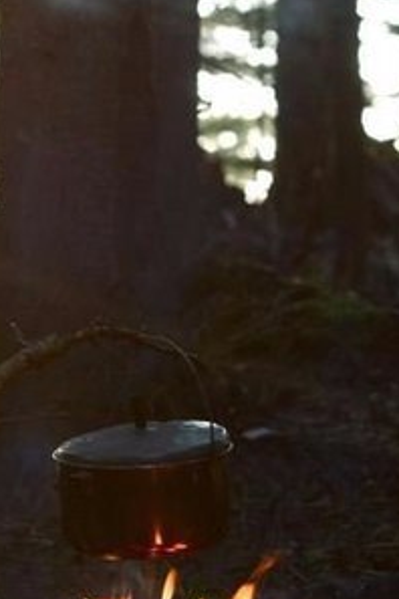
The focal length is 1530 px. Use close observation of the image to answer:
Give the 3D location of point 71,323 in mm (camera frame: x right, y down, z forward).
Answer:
(-713, 135, 8492)

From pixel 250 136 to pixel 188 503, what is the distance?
3555 centimetres

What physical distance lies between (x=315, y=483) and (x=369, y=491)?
1.01ft

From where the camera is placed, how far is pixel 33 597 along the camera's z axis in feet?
23.4

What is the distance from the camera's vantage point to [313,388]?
427 inches

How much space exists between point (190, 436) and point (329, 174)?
11.2 meters

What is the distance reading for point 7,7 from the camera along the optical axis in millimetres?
8365

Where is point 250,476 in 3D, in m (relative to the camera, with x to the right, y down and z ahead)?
(0.29, 1.00, 8.70)

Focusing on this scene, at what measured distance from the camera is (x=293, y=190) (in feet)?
52.8

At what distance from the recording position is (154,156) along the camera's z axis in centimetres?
989

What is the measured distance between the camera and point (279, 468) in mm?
8794

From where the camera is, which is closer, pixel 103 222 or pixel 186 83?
pixel 103 222

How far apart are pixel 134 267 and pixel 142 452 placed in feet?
13.5

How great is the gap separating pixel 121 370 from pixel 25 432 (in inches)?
24.9

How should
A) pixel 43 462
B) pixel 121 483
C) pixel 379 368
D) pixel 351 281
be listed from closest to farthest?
pixel 121 483
pixel 43 462
pixel 379 368
pixel 351 281

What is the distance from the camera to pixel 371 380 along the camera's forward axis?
11.2m

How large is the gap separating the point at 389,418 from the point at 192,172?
4091 mm

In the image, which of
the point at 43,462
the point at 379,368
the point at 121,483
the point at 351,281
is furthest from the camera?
the point at 351,281

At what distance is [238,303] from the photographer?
1225cm

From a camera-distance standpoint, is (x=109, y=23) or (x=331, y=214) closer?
(x=109, y=23)

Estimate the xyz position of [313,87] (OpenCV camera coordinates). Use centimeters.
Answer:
(121, -226, 1629)

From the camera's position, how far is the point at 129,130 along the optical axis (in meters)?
9.12

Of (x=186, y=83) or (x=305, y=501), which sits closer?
(x=305, y=501)
